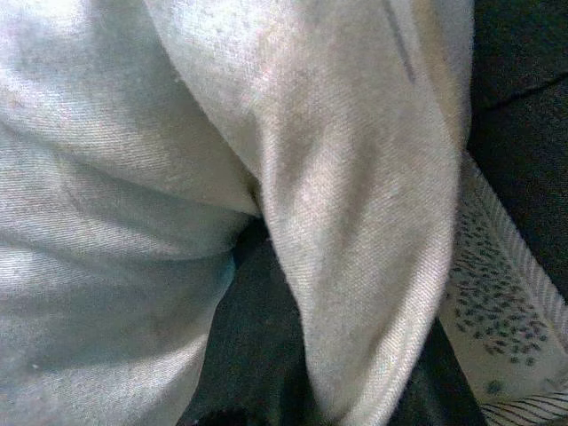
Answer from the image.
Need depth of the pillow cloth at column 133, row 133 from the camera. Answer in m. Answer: 0.056 m
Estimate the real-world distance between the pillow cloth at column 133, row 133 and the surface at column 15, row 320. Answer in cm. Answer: 4.8 cm
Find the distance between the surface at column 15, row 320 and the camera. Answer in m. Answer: 0.072 m
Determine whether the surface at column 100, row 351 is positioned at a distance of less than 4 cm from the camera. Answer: no
